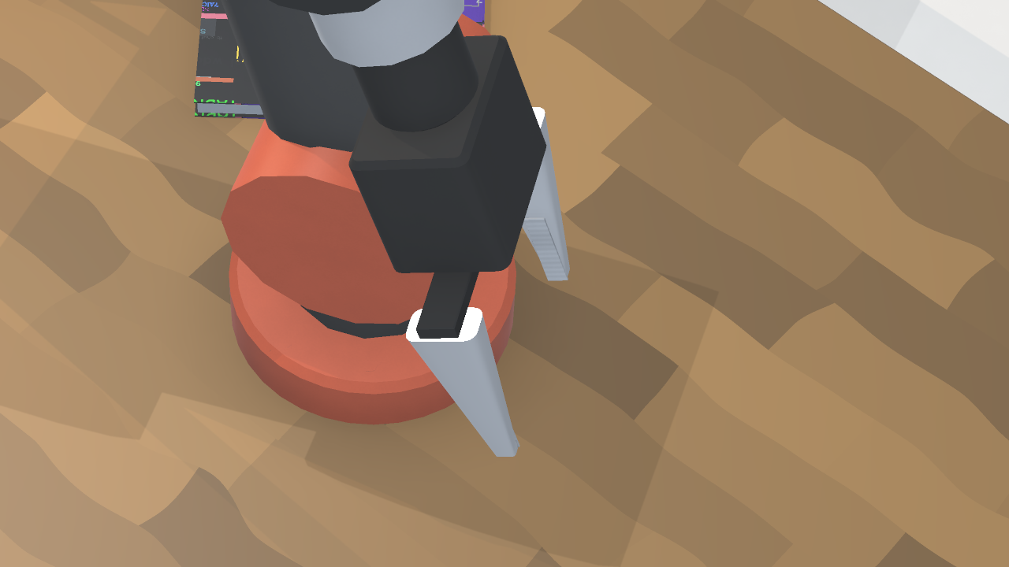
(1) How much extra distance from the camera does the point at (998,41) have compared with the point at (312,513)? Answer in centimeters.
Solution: About 98 centimeters
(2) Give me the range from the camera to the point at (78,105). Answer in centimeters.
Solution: About 167 centimeters
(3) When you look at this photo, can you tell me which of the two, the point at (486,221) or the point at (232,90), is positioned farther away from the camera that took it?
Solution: The point at (232,90)
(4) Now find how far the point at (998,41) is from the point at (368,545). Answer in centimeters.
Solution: About 113 centimeters
